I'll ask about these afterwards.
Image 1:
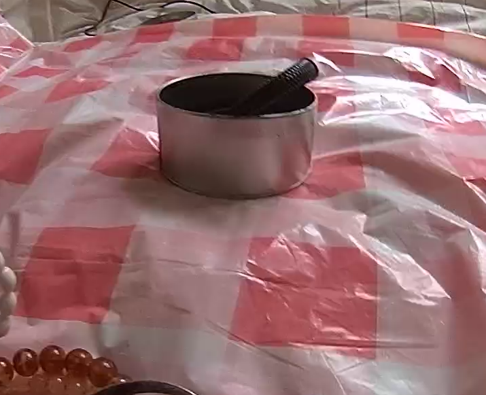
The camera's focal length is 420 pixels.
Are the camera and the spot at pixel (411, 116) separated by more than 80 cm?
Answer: No.
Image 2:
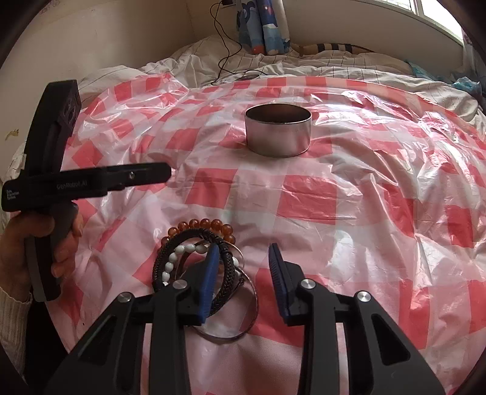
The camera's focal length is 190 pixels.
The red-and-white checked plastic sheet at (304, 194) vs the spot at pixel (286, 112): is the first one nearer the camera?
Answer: Yes.
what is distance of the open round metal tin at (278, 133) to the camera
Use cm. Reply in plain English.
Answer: The camera's distance to the open round metal tin at (278, 133) comes out to 22.4 cm.
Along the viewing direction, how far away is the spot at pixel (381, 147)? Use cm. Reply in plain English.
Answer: Judging by eye, the spot at pixel (381, 147) is 19.2 cm from the camera.
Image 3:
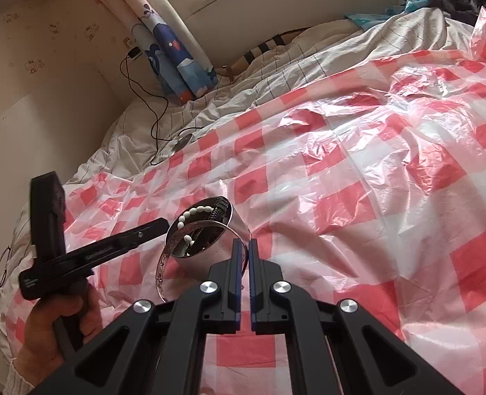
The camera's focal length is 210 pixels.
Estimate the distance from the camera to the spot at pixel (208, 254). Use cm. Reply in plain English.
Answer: Measured from the camera, the spot at pixel (208, 254) is 21.2 cm away.
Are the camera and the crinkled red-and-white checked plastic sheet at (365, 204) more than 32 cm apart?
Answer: No.
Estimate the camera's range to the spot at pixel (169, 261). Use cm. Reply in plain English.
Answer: The camera depth at the spot at pixel (169, 261) is 28.4 cm.
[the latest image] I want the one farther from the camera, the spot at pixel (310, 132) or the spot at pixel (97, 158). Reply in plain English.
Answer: Comparing the spot at pixel (97, 158) and the spot at pixel (310, 132), the more distant object is the spot at pixel (97, 158).
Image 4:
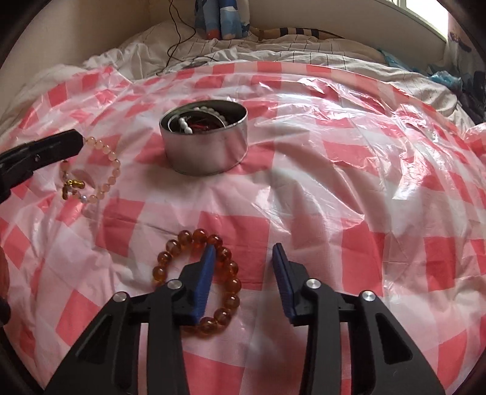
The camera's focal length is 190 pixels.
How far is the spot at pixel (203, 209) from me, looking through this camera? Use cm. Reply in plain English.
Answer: Judging by eye, the spot at pixel (203, 209) is 15.1 cm from the camera.
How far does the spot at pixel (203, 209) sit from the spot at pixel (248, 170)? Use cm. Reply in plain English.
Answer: The segment joining the spot at pixel (248, 170) and the spot at pixel (203, 209) has a length of 6.2 cm.
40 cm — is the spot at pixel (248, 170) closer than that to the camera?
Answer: Yes.
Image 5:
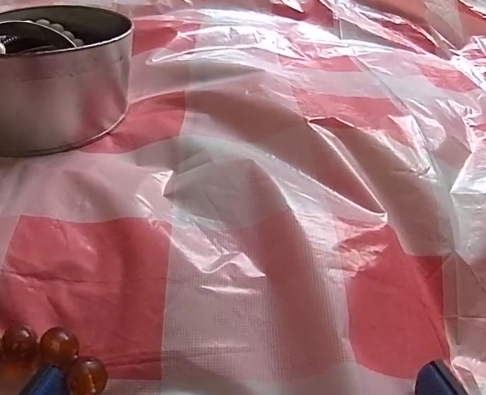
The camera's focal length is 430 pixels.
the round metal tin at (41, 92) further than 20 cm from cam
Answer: No.
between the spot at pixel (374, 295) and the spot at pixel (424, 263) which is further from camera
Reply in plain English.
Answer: Given the spot at pixel (374, 295) and the spot at pixel (424, 263), the farther one from the lens is the spot at pixel (424, 263).
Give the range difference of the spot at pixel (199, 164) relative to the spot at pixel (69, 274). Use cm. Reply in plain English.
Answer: The spot at pixel (199, 164) sits deeper in the scene than the spot at pixel (69, 274), by 4.7 cm.
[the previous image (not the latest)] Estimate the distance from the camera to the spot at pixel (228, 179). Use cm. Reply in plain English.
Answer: Relative to the camera, the spot at pixel (228, 179) sits at a depth of 17.6 cm.
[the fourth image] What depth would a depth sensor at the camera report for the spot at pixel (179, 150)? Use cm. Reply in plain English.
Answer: The camera depth at the spot at pixel (179, 150) is 17.1 cm.
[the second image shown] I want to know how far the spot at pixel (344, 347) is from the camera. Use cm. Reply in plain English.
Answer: The range from the camera to the spot at pixel (344, 347) is 7.6 cm.
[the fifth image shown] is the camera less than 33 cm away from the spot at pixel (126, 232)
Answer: Yes.
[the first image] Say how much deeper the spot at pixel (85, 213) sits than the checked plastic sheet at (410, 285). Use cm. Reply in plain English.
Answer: The front-to-back separation from the checked plastic sheet at (410, 285) back to the spot at pixel (85, 213) is 5.3 cm.
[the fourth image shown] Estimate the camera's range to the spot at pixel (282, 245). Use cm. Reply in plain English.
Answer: The image puts the spot at pixel (282, 245) at a depth of 12.7 cm.
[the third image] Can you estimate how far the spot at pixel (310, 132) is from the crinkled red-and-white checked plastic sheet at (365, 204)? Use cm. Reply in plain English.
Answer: Between the crinkled red-and-white checked plastic sheet at (365, 204) and the spot at pixel (310, 132), the distance is 19.5 cm.
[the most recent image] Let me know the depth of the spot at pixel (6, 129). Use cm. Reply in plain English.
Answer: The spot at pixel (6, 129) appears at a camera distance of 16.9 cm.
